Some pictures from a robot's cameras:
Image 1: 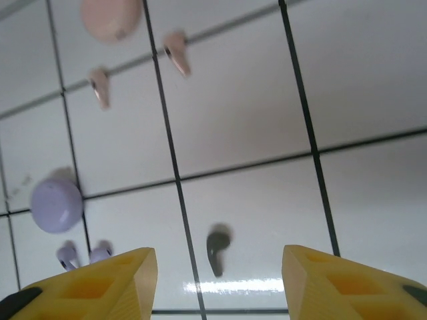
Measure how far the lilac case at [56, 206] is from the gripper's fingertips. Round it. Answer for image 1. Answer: 7 inches.
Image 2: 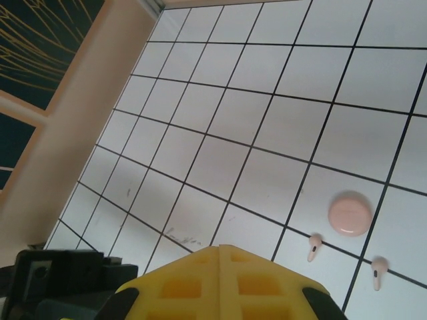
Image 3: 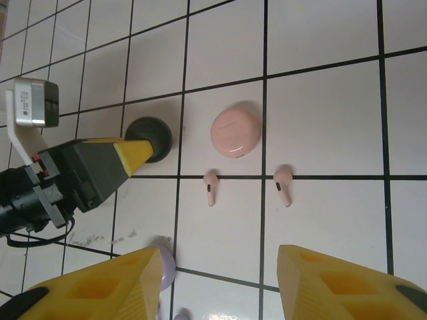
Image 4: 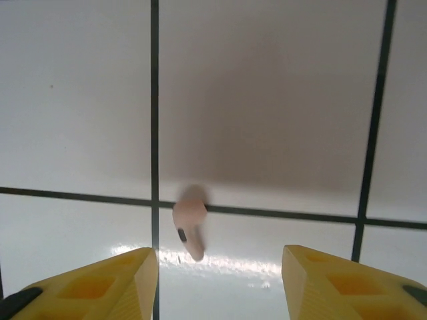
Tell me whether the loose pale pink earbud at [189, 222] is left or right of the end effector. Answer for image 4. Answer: Left.
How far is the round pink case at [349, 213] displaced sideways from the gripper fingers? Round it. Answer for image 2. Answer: Right: 7 inches.
